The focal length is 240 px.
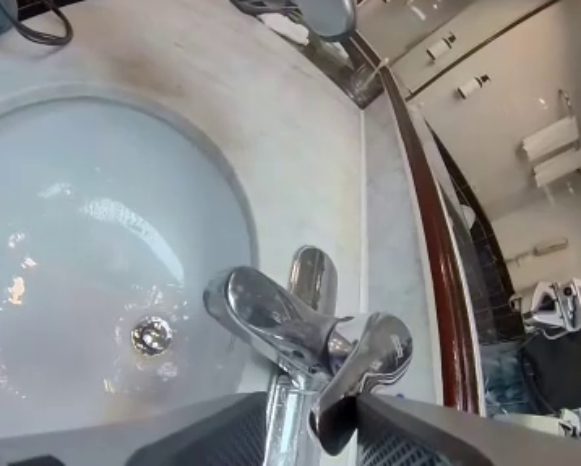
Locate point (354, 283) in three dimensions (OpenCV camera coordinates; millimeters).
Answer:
(89, 69, 325)

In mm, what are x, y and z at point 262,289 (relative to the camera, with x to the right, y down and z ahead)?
(-15, 30, 127)

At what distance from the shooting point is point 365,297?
1.038 ft

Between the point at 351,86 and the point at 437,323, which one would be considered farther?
the point at 351,86

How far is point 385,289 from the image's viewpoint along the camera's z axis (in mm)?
299

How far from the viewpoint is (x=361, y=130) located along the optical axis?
0.646 m

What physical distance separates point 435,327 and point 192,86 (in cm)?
42.4

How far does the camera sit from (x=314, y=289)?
0.893ft

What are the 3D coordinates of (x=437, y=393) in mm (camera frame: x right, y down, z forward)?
(133, 142, 169)

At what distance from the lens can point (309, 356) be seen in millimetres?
150

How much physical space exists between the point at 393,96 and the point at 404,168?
1.134 feet

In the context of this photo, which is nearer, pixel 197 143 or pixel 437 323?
pixel 437 323

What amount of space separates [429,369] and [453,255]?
0.133 m

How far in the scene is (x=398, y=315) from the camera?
10.19 inches

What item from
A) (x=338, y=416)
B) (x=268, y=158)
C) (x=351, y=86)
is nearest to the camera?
(x=338, y=416)

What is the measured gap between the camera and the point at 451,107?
111.2 cm

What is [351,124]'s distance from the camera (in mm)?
623

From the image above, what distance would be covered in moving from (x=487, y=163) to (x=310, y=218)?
1545mm

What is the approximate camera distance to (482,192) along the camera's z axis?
4.571 feet

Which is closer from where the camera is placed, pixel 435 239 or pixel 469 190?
pixel 435 239

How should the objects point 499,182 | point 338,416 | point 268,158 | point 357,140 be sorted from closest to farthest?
point 338,416
point 268,158
point 357,140
point 499,182

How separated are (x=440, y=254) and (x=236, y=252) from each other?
0.235 meters

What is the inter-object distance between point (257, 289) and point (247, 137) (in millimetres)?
270
